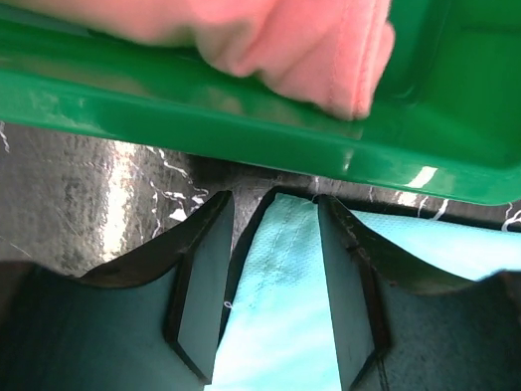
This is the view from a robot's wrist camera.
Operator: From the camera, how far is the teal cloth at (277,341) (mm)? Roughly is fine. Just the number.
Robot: 192
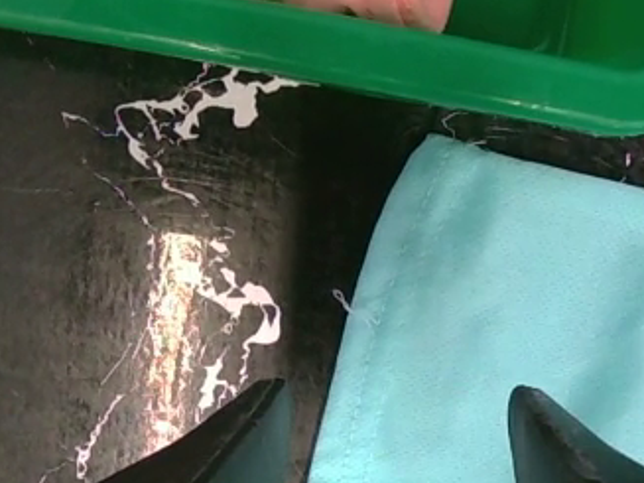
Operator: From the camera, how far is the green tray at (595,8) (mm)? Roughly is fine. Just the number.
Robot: 179
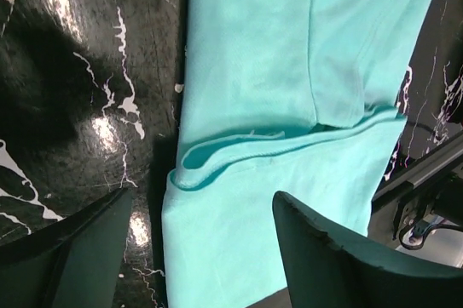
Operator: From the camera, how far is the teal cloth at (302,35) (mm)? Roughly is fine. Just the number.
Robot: 203
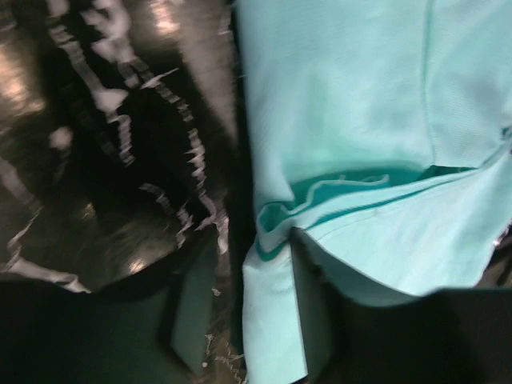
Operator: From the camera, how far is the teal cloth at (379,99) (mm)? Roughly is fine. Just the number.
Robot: 152
